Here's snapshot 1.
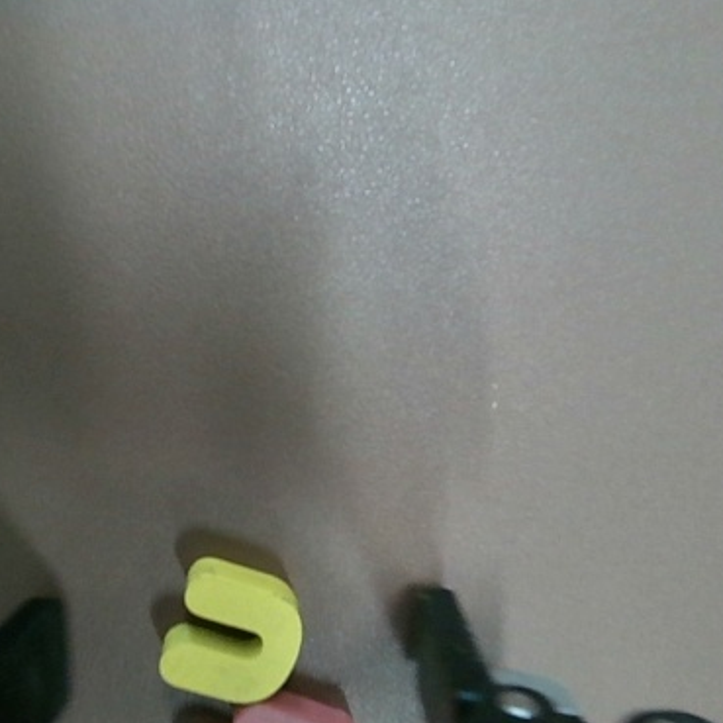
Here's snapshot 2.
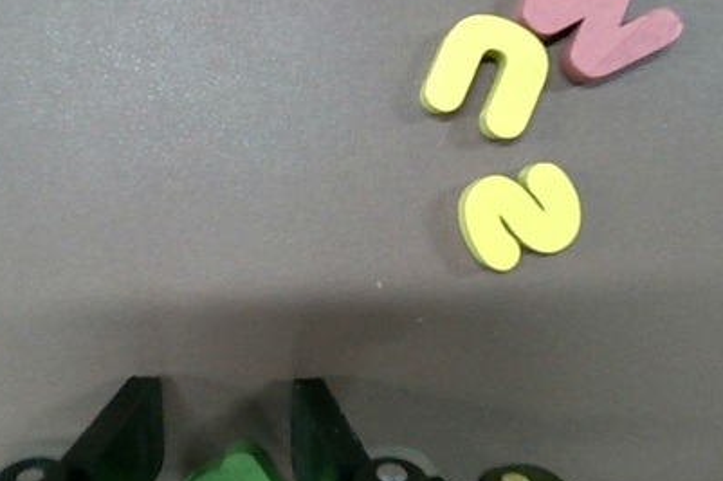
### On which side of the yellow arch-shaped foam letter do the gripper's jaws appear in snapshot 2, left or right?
Left

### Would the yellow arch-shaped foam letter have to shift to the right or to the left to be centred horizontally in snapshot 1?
Right

